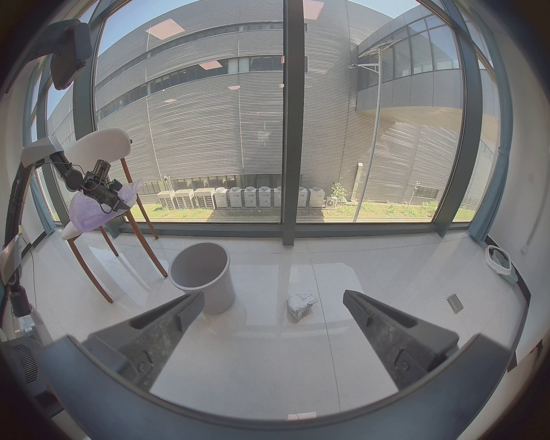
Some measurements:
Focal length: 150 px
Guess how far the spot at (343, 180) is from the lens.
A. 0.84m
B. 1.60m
A
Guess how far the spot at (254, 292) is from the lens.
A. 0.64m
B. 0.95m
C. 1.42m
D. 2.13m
A
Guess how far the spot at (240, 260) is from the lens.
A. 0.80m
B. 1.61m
A
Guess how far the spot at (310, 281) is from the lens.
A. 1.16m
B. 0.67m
B
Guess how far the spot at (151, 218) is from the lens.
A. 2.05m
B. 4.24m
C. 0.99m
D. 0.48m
C
